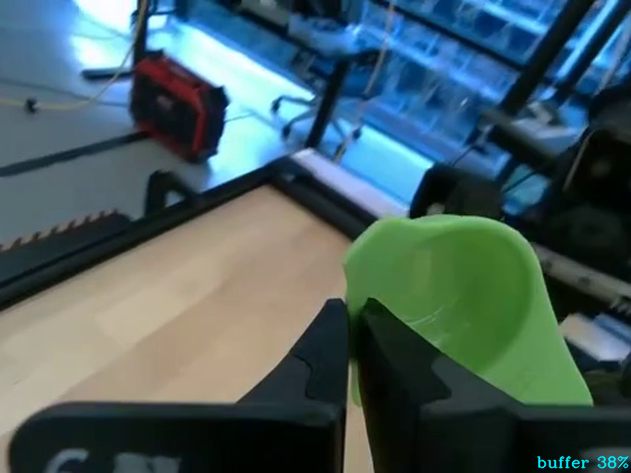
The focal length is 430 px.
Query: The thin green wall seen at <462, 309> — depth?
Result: 12.7 centimetres.
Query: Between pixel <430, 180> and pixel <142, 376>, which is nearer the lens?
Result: Pixel <430, 180>.
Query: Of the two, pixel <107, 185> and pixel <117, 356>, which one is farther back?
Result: Pixel <107, 185>.
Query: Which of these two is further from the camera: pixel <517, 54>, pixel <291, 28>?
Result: Pixel <517, 54>.
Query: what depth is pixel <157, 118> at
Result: 224.9 centimetres.
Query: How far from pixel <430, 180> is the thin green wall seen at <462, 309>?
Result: 15.2 centimetres.
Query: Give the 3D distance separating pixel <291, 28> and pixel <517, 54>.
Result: 186.7 centimetres.
